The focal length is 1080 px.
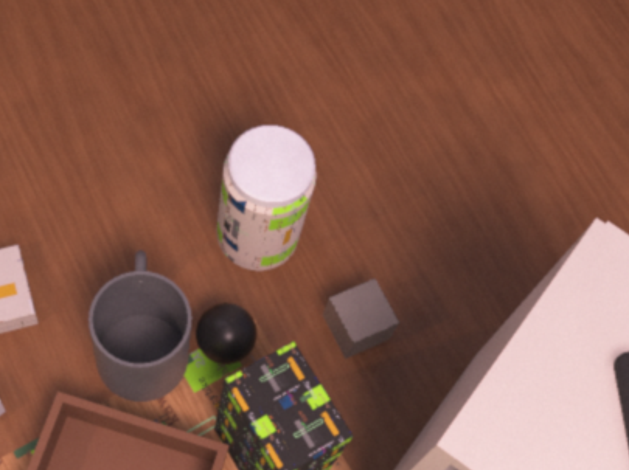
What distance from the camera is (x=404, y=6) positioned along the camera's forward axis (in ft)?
3.952

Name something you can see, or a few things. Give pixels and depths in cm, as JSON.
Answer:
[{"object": "block", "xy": [361, 318], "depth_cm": 99.4}, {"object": "box", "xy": [280, 425], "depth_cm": 82.7}]

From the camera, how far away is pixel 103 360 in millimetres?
910

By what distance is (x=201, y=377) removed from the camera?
1000 mm

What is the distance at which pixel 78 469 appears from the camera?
94.7 cm

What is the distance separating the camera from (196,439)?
0.924 m

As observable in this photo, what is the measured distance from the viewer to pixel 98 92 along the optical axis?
1110 mm

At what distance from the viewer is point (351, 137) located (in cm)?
112.8
